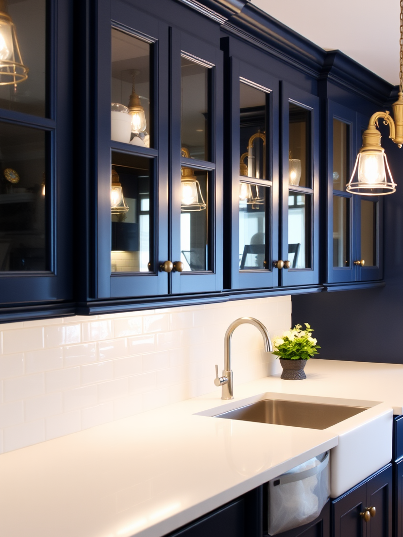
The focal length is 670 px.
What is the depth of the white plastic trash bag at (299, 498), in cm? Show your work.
Edges: (328, 451), (269, 534)
Actual span ≈ 30.0 cm
Span in the image = √((328 - 269)² + (534 - 451)²) = 102 px
Distance from the camera = focal length · actual span / span in the image = 670 · 30.0 / 102 = 197.1 cm
